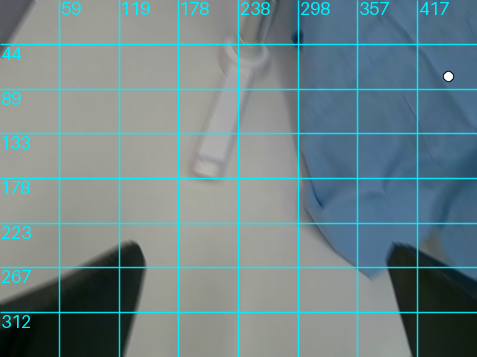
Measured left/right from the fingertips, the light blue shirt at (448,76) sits 15.0cm to the right.
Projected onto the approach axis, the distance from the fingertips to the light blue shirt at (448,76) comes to 23.7cm.
